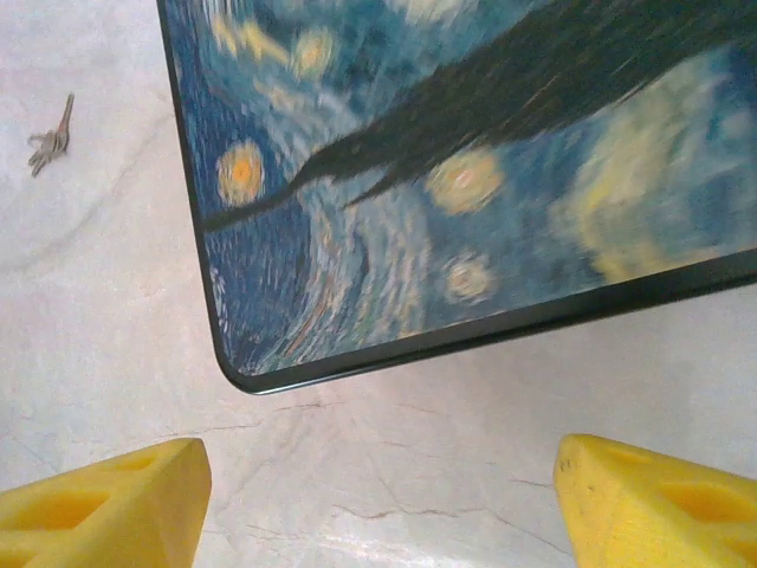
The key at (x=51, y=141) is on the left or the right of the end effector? left
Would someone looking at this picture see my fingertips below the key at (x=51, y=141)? yes
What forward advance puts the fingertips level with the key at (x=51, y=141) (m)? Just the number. 0.262
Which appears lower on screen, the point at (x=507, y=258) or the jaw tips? the jaw tips
